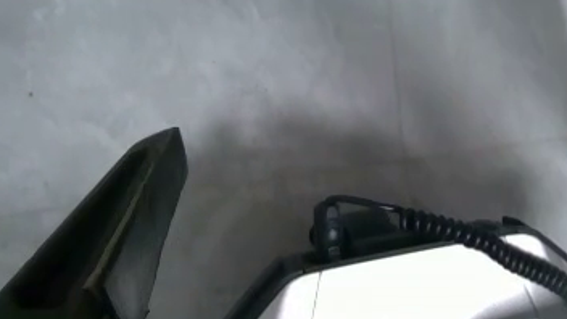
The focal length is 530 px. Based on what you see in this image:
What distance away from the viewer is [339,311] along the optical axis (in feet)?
1.527

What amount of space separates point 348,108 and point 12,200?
1.402 ft

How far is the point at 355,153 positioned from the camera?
71.1 cm

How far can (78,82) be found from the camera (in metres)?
0.665

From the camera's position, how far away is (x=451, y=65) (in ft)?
2.349

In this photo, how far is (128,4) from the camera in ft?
2.169

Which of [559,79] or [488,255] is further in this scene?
[559,79]

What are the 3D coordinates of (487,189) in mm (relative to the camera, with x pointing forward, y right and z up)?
(735, 294, -42)

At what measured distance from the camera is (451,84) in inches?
28.28

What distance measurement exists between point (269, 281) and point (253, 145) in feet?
0.823

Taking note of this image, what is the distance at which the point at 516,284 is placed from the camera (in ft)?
1.582

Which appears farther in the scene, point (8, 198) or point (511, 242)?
point (8, 198)

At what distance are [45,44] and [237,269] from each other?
35.7 centimetres

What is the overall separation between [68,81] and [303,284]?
39.4cm

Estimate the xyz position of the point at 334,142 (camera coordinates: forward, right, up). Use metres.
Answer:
(0.707, 0.070, 0.024)

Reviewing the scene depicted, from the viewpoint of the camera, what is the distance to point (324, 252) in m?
0.492

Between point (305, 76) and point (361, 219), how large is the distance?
0.825 ft

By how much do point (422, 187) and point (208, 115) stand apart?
12.03 inches

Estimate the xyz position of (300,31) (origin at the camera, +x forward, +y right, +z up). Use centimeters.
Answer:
(68.9, 2.4, 16.6)

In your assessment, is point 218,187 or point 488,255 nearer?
point 488,255

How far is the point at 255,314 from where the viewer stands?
1.546ft
